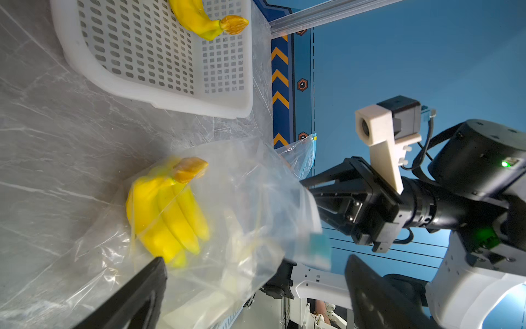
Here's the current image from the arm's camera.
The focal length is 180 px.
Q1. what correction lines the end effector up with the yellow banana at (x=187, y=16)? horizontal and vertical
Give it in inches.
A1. 4.3 in to the left, then 5.8 in up

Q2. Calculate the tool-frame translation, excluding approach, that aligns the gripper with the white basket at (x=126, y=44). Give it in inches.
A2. 6.7 in to the left, then 4.2 in up

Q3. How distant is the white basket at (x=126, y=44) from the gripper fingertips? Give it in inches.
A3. about 11.8 in

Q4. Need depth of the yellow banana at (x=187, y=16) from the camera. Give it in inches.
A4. about 11.4 in

